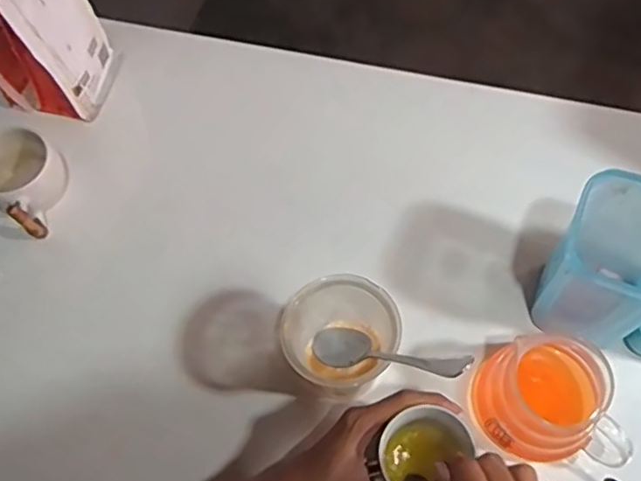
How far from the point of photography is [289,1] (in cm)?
183.8

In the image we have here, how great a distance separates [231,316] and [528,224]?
0.975ft

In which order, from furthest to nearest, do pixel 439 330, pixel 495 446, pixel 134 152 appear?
pixel 134 152, pixel 439 330, pixel 495 446

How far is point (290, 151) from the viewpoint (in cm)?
67.5

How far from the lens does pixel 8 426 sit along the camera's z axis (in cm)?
59.6

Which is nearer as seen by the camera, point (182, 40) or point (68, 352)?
point (68, 352)

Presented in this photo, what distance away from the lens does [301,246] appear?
663mm

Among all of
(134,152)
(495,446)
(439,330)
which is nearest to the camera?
(495,446)

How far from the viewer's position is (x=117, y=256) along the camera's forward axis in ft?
2.038

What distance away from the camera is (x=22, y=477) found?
1.967ft

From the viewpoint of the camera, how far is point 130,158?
0.667 metres

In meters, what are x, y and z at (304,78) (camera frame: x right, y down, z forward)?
(-0.014, -0.169, 0.686)

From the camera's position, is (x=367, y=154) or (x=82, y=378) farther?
(x=367, y=154)

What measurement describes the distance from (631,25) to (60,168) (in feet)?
5.881

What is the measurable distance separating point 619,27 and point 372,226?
157.8 cm

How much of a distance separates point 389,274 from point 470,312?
85 millimetres

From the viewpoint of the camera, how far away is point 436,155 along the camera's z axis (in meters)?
0.699

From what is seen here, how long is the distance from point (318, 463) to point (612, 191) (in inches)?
12.01

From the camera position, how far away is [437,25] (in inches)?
74.46

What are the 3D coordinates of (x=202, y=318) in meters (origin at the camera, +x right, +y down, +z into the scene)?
(-0.107, 0.073, 0.584)

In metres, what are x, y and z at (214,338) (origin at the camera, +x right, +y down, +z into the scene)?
(-0.095, 0.090, 0.576)

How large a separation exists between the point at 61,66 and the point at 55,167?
0.323ft

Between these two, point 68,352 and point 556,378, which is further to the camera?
point 68,352
